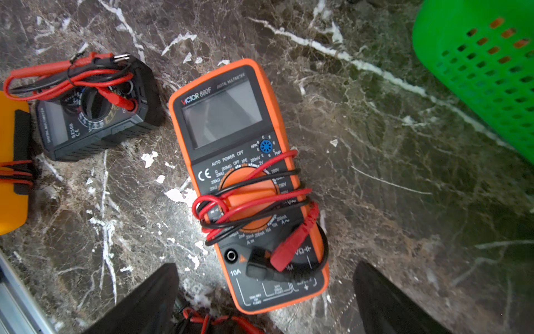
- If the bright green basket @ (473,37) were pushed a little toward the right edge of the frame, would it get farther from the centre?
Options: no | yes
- yes
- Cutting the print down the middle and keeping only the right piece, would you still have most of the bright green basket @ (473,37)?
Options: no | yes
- yes
